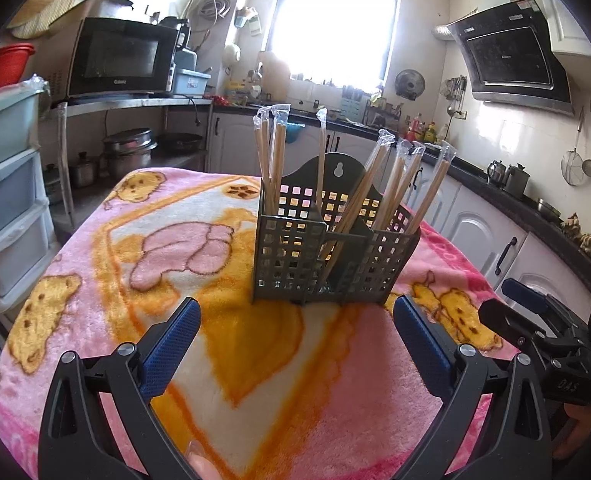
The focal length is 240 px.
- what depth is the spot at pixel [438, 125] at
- about 164.5 cm
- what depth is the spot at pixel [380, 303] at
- about 29.0 cm
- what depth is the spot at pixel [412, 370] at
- about 20.5 cm
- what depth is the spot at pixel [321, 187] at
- about 26.2 cm
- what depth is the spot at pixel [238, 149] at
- about 150.4 cm
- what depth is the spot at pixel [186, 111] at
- about 136.4 cm
